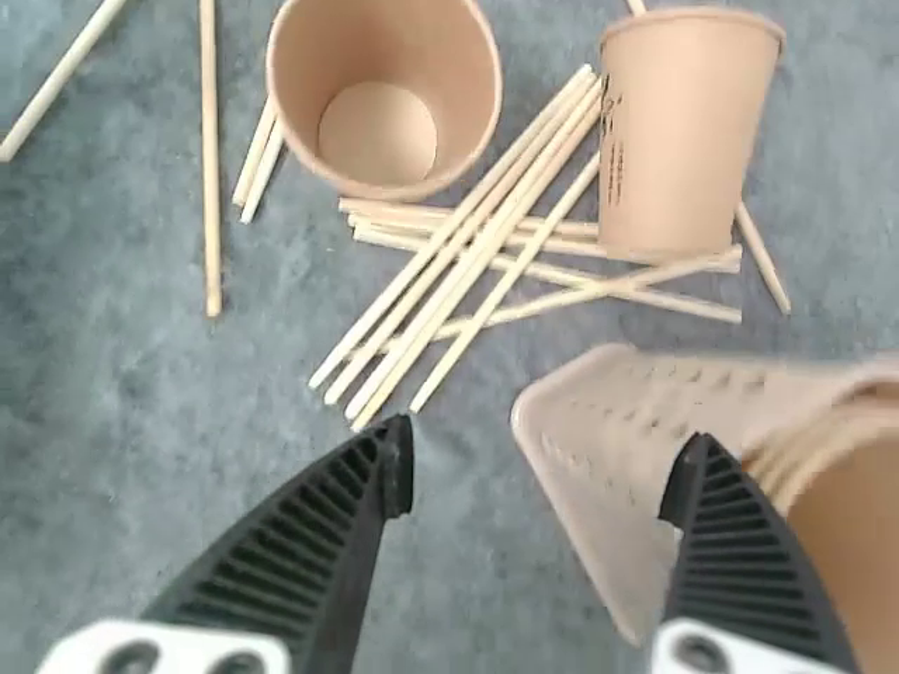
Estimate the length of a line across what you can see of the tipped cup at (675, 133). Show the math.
Actual size ≈ 5.8 cm
Endpoints: (601, 132), (754, 135)
Size in the image = √((754 - 601)² + (135 - 132)²) = 153 px
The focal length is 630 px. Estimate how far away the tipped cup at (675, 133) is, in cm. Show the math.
Depth = focal length × actual size / size in the image = 630 × 5.8 / 153 = 23.9 cm
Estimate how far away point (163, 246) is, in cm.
27.1
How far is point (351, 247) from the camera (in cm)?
28.5
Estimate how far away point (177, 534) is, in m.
0.274
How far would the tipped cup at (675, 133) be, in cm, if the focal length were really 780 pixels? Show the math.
Depth = focal length × actual size / size in the image = 780 × 5.8 / 153 = 29.6 cm
